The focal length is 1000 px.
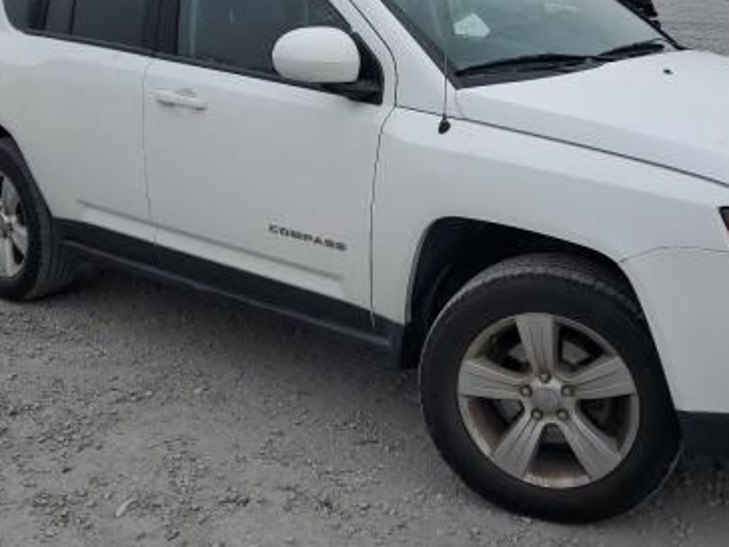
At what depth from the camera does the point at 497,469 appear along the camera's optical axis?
3119 mm

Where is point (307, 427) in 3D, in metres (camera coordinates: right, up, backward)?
(-0.21, -0.56, -3.75)

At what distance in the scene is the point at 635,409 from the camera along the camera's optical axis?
283 cm

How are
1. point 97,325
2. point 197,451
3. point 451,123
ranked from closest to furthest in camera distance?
1. point 451,123
2. point 197,451
3. point 97,325

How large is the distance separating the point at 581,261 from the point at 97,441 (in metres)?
1.88

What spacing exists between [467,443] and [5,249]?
9.12ft

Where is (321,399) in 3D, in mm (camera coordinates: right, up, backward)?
(-164, -489, -3970)

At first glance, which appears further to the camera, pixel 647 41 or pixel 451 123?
pixel 647 41

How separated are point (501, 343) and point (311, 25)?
4.27 ft

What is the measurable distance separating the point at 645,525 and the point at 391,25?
69.9 inches

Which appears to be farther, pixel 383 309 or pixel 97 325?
pixel 97 325

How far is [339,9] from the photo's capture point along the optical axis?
3.36 metres

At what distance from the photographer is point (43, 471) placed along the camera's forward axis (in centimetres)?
351

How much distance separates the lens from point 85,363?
4340 millimetres

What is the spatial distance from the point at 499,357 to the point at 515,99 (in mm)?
797

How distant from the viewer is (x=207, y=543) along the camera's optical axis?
309 centimetres

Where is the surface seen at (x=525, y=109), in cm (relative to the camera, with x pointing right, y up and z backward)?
(48, 49, -293)

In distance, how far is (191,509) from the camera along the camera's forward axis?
326 cm

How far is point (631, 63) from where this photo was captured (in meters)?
3.48

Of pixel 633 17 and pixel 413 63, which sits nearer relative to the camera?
pixel 413 63

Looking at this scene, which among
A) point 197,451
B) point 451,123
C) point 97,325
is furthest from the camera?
point 97,325

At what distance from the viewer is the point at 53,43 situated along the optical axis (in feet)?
14.4

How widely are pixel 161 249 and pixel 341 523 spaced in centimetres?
145
